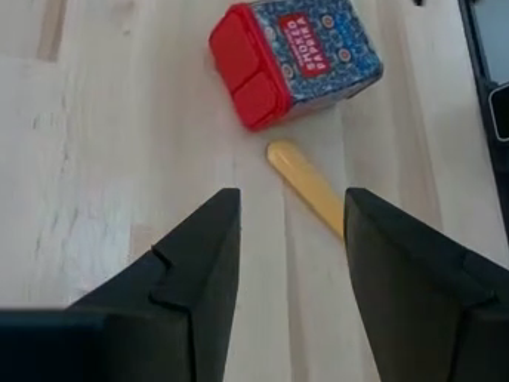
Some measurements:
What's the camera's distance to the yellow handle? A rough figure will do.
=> From the lens, the yellow handle is about 28 cm away.
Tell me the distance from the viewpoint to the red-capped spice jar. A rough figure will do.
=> The red-capped spice jar has a depth from the camera of 26 cm.
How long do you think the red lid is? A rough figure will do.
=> The maximum extent of the red lid is roughly 6 cm.
